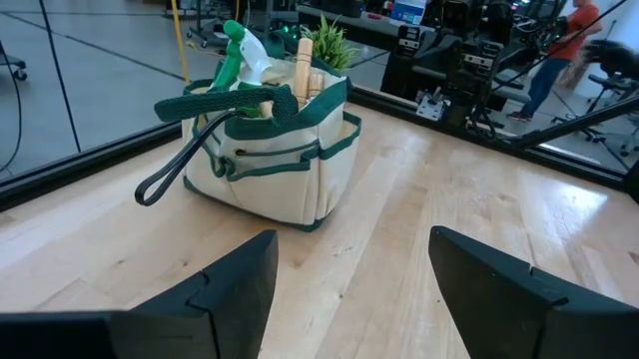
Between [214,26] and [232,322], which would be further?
[214,26]

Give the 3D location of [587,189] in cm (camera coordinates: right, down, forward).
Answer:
(49.7, 1.3, 59.8)

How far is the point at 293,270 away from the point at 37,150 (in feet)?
6.991

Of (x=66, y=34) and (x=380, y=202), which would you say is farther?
(x=66, y=34)

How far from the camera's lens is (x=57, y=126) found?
2005 millimetres

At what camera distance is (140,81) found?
2927 millimetres

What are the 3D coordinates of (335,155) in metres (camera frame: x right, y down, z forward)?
(0.012, -0.025, 0.292)

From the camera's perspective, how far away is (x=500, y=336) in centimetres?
7.2

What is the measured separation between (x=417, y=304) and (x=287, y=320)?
0.394 ft

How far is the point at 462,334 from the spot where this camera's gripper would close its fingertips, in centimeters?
4.2

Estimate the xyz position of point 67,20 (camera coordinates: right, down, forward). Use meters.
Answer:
(-3.248, -2.077, 4.079)

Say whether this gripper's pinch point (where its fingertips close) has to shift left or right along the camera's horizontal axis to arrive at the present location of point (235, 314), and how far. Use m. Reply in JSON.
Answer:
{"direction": "left", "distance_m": 0.029}

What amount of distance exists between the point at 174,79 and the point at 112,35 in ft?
5.222

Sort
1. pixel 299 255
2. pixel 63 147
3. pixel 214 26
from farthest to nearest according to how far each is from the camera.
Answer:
1. pixel 214 26
2. pixel 63 147
3. pixel 299 255

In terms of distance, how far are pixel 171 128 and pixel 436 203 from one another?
381 mm

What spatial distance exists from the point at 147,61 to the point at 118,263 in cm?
383.1

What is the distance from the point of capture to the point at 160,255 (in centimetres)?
27.8

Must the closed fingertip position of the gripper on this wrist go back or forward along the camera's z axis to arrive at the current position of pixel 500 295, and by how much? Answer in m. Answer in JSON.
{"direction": "back", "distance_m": 0.038}

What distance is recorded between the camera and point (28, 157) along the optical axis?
1.687 m

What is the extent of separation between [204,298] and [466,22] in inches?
23.01

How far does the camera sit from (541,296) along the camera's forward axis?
6.1 cm

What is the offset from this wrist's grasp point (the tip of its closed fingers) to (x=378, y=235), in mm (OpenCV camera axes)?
(54, 40, 253)

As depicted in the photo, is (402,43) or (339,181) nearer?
(339,181)

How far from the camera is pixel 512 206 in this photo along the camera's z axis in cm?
48.6

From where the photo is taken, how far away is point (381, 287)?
0.980ft

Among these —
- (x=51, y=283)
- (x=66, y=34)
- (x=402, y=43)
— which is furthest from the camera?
(x=66, y=34)

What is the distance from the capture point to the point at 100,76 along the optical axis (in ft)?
9.281
